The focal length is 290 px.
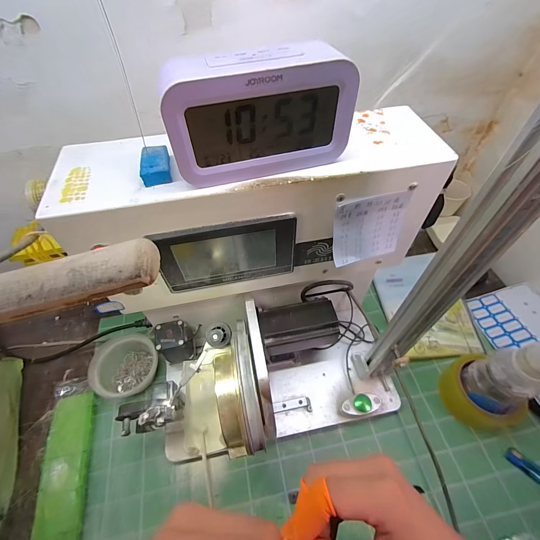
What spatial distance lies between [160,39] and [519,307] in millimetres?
699

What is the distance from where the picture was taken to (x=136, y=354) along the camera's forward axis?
1.621 ft

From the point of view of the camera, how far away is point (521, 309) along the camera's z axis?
51.7 cm

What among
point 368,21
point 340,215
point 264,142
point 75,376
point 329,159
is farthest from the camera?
point 75,376

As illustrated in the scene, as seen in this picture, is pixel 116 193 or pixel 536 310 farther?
pixel 536 310

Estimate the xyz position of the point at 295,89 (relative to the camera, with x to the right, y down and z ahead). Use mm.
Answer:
(17, -122, 196)

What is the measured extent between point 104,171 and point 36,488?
0.44 m

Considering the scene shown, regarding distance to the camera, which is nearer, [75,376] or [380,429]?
[380,429]

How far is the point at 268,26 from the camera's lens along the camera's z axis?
0.37 metres

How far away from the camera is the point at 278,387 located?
44.9cm

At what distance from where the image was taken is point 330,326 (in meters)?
0.41

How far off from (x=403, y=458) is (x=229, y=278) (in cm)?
36.0

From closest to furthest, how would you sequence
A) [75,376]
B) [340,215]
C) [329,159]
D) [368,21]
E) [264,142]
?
[264,142]
[329,159]
[340,215]
[368,21]
[75,376]

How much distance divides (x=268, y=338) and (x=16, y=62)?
1.524 ft

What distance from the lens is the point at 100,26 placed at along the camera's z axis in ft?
1.10

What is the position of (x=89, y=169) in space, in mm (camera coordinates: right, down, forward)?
(-157, -87, 253)

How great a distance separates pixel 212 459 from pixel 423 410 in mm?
326

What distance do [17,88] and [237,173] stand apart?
0.36 m

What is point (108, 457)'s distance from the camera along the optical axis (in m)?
0.42

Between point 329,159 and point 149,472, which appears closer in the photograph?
point 329,159

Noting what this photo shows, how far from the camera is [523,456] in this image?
0.40m

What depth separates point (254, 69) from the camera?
18.1 centimetres

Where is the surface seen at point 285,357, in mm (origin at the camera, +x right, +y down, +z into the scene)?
(26, 143, 475)
